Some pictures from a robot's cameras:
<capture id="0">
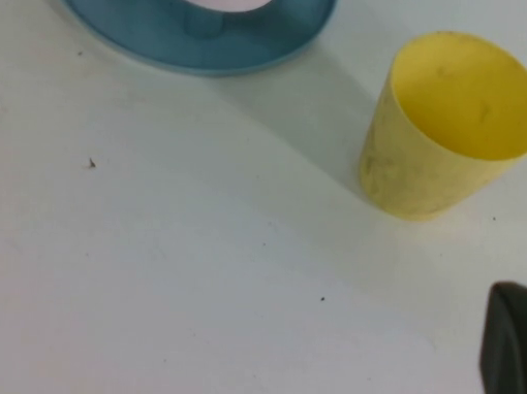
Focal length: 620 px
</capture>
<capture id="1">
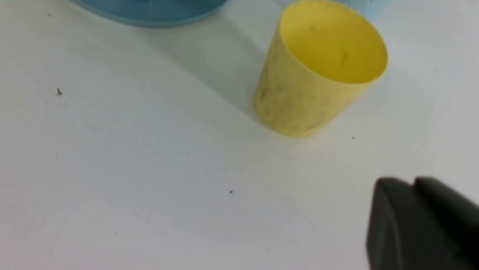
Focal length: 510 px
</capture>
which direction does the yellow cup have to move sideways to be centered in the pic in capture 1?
left
